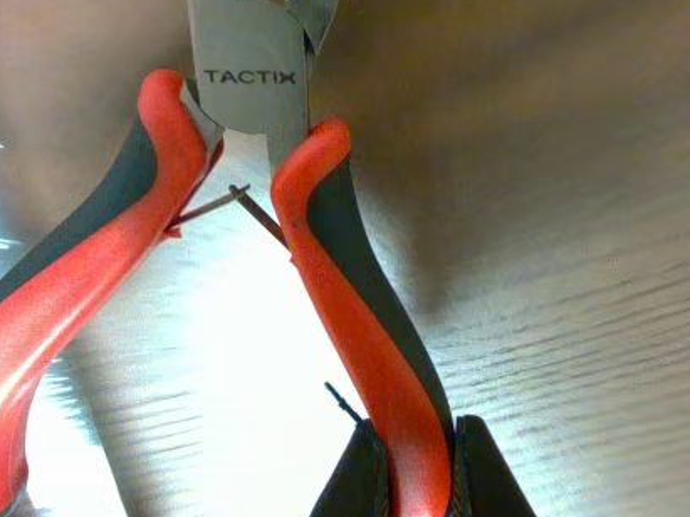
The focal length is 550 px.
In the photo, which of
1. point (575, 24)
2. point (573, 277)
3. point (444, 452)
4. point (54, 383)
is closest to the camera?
point (444, 452)

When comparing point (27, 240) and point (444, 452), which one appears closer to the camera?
point (444, 452)

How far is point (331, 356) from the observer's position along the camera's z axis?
146mm

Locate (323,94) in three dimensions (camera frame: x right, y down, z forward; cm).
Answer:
(-0.4, -3.6, 12.2)

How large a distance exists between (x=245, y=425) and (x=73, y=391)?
1.87 inches

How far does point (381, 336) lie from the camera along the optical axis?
0.085 m

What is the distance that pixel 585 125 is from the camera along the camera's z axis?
11.8cm

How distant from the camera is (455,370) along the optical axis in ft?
0.476

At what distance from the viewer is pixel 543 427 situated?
0.150 m

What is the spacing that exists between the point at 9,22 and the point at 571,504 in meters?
0.191

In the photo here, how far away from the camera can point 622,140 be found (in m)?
0.119

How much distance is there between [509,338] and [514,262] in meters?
0.022

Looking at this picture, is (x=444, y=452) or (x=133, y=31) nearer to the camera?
(x=444, y=452)

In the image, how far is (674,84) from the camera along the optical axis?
0.113m

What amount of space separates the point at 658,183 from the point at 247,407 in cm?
12.2

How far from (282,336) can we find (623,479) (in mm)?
111

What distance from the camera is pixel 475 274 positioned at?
0.134 metres

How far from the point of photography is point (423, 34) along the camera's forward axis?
0.378ft

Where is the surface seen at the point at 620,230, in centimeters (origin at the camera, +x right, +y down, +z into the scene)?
(6.8, -0.7, 12.7)

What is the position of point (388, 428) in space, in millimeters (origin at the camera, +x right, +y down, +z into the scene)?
(7, 25, 81)

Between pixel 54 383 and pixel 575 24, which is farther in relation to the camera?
pixel 54 383

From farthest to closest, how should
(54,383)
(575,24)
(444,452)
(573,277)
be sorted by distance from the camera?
(54,383), (573,277), (575,24), (444,452)

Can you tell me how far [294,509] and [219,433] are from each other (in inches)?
1.36
